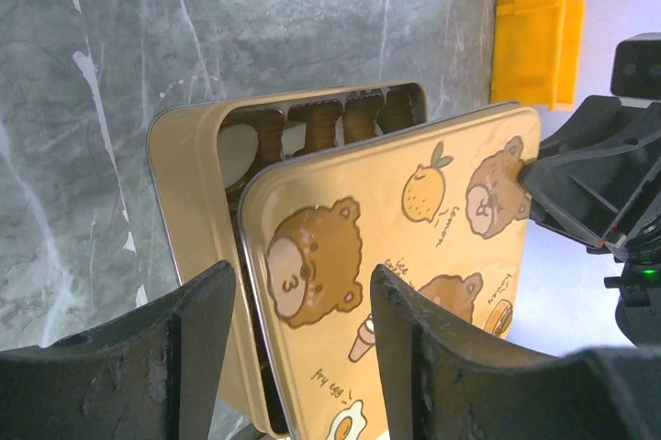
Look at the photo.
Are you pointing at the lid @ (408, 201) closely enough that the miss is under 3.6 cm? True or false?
False.

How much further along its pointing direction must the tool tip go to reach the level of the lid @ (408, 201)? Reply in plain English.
Roughly 4.7 cm ahead of the tips.

